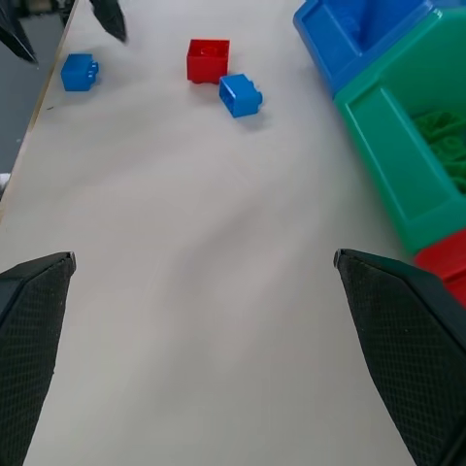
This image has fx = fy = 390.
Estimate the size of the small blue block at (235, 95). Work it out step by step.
Real span: about 2.9 cm
Edge pixels: (220, 99), (257, 91)
Span in pixels = sqrt((257 - 220)^2 + (99 - 91)^2) = 38 px
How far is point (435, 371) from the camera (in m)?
0.06
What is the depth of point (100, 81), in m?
0.32
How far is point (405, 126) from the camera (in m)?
0.19
